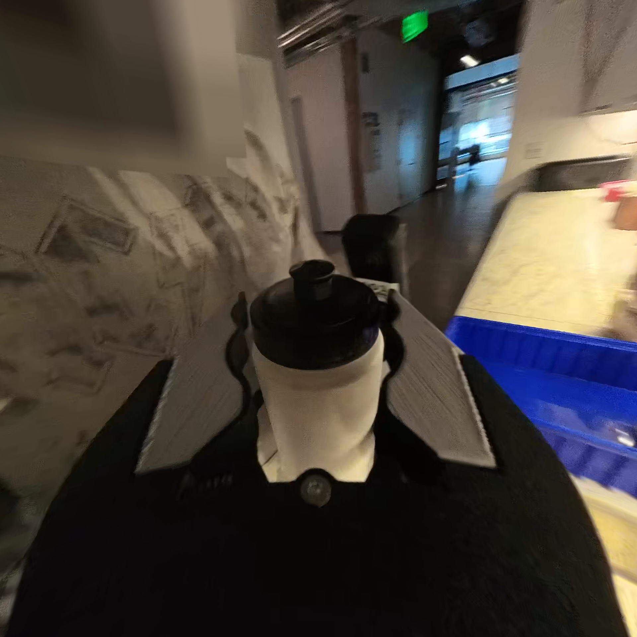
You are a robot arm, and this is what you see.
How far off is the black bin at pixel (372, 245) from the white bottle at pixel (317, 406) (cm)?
It's about 11.6 cm.
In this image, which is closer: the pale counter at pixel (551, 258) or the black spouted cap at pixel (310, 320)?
It's the black spouted cap.
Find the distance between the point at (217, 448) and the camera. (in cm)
Estimated at 6.4 cm.
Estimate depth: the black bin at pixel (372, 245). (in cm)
About 18.6 cm from the camera.
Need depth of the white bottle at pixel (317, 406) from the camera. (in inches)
It's roughly 5.1 in from the lens.
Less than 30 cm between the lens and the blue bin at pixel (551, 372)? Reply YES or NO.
NO
